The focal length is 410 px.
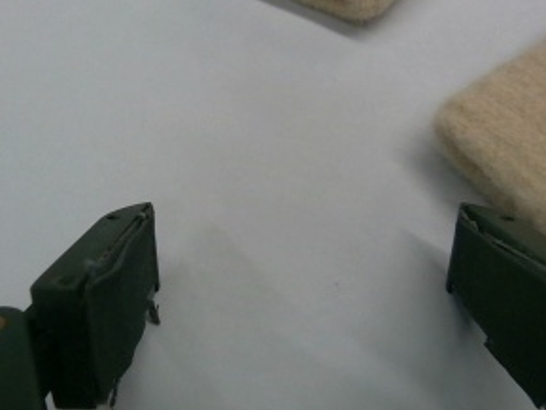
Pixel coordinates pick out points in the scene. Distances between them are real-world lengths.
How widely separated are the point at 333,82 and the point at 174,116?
53 mm

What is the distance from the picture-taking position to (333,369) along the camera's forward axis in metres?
0.094

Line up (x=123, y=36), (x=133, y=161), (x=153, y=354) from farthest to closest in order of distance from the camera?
1. (x=123, y=36)
2. (x=133, y=161)
3. (x=153, y=354)

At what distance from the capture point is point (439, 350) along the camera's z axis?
3.76 inches

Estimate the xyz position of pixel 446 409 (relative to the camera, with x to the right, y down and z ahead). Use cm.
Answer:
(3.8, 4.5, 9.0)

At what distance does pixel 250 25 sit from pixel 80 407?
134 millimetres

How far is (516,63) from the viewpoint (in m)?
0.113

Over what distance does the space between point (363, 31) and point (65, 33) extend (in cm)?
11.0

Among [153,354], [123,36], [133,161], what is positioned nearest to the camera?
[153,354]

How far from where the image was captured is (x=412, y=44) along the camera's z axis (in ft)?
0.481

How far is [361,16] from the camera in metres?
0.145

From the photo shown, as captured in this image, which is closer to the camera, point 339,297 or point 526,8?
point 339,297

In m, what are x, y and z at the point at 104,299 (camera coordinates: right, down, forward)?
(-0.027, 0.015, 0.065)

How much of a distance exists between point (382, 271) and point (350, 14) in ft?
0.310

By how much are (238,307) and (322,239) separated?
0.092ft

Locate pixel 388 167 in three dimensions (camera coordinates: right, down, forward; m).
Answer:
(0.034, -0.011, 0.121)

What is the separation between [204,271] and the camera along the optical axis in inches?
4.15

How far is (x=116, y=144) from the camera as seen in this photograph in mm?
125

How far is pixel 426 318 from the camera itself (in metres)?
0.099

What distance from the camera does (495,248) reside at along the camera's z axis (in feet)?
0.241

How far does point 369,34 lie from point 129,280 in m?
0.123
